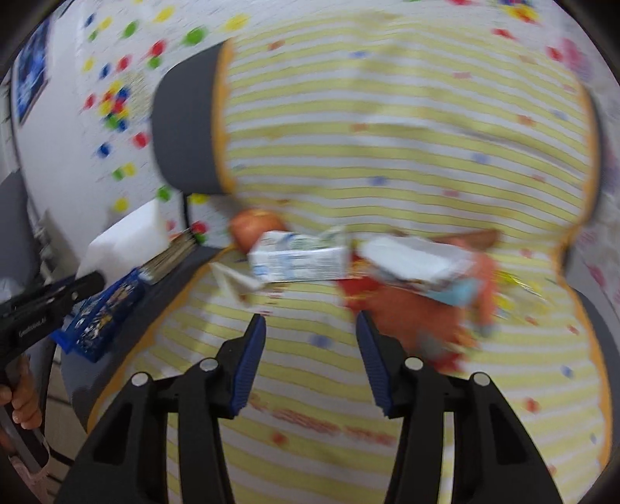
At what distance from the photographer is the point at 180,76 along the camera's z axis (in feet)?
0.914

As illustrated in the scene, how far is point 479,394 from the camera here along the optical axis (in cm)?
5.2

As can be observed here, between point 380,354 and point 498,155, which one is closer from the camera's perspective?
point 380,354

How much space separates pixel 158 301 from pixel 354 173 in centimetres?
31.1

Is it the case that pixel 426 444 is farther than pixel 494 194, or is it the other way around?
pixel 494 194

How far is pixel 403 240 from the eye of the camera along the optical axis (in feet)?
0.894

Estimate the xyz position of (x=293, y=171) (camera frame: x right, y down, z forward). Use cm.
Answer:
(-2.0, -11.6, 29.3)

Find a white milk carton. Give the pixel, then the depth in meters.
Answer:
[298,260], 0.261 meters

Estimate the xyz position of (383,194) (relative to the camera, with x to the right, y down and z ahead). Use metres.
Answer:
(0.092, -0.085, 0.281)

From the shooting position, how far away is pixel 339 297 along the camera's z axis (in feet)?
0.822

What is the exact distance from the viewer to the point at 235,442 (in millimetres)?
136

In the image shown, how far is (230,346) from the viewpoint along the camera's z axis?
0.289 ft

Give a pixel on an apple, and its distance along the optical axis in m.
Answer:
[256, 229], 0.320 m

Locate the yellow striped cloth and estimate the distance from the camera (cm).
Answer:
[388,155], 24.7 cm

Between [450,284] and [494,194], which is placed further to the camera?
[494,194]

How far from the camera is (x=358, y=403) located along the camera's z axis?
156mm

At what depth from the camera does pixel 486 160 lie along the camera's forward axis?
21.0cm

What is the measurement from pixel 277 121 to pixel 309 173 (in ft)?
0.265

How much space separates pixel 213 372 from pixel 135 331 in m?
0.260

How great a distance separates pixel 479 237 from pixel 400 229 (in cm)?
11.6
